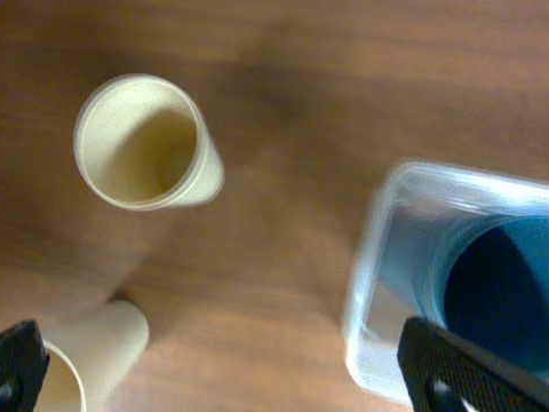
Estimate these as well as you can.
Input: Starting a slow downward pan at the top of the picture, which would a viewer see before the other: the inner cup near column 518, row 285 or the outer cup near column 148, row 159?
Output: the outer cup
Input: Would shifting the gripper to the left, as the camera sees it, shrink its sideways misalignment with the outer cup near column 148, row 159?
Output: yes
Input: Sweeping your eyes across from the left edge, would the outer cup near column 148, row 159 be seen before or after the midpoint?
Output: before
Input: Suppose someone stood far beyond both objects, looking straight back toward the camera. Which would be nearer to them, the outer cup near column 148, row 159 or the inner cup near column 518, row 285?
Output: the outer cup
